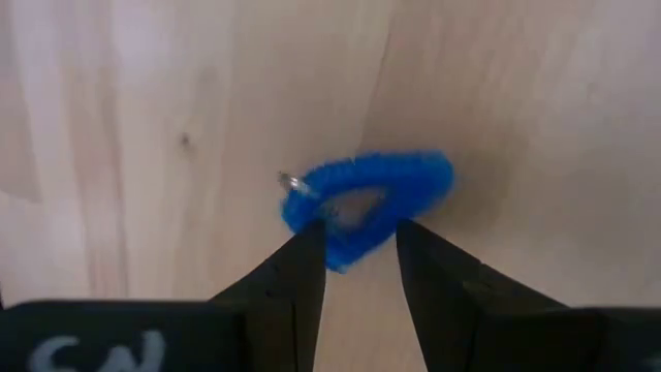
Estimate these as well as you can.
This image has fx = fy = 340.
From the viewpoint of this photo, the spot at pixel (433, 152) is 10.5 centimetres away.
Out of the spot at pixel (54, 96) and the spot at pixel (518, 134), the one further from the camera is the spot at pixel (54, 96).
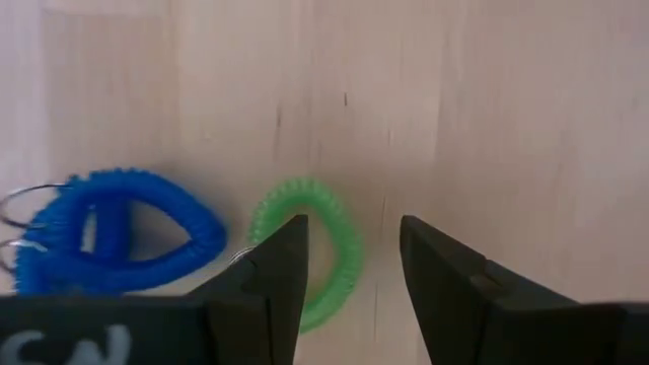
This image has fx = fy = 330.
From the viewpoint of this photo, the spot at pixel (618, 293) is 13.9 centimetres away.
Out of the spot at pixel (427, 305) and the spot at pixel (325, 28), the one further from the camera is the spot at pixel (325, 28).
